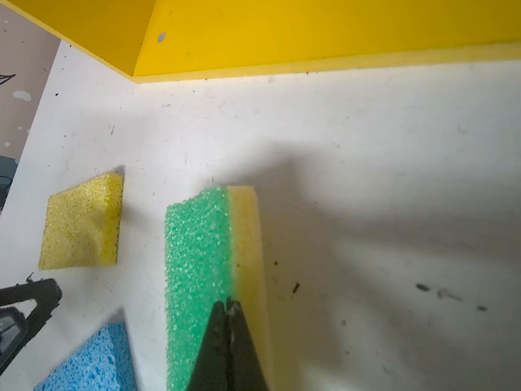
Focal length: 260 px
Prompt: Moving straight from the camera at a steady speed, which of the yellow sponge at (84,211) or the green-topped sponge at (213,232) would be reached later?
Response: The yellow sponge

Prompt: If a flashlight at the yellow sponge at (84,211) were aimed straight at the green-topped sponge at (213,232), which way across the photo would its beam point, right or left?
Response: Right

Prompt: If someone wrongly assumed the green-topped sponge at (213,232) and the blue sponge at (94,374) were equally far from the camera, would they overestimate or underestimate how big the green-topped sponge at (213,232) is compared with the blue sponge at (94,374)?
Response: Overestimate

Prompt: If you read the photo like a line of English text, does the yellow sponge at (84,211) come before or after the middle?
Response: Before

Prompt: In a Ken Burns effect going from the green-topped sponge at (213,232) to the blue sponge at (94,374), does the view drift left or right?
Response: Left

